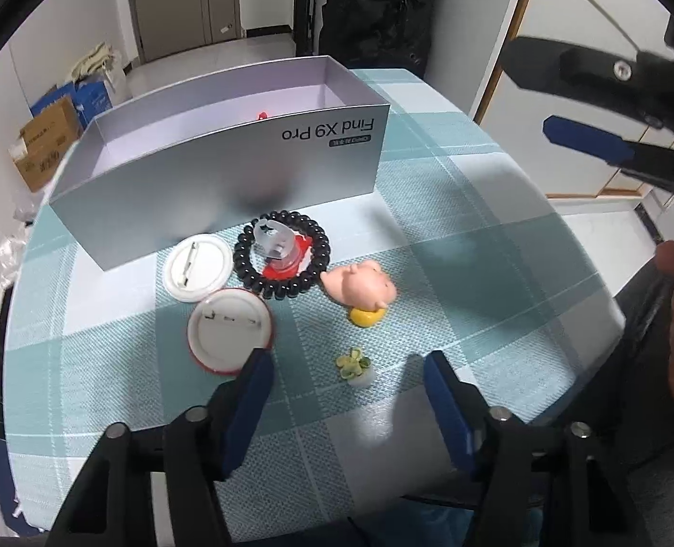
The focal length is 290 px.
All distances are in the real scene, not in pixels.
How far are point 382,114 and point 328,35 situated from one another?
1.670ft

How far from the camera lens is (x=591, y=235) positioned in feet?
2.601

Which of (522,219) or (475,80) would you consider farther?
(475,80)

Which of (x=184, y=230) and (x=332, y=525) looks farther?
(x=184, y=230)

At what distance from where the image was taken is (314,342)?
0.127m

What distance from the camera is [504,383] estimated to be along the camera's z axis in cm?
11.8

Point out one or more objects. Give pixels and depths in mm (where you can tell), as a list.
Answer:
- grey box (213, 187): 132 mm
- black bead bracelet (282, 254)

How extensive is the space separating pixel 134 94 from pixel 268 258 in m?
1.865

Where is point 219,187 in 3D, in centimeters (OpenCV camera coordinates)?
(-5.8, -4.3, 13.4)

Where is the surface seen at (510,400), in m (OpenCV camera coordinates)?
(0.083, 0.060, 0.113)

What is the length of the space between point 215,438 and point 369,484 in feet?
0.222

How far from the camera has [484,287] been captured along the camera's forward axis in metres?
0.147

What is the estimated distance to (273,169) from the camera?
0.138 m

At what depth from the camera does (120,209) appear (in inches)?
4.51

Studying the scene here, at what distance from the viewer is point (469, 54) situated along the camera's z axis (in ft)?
1.106

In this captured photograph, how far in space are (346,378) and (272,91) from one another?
19.7cm

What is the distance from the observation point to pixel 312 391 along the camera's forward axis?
0.379 ft
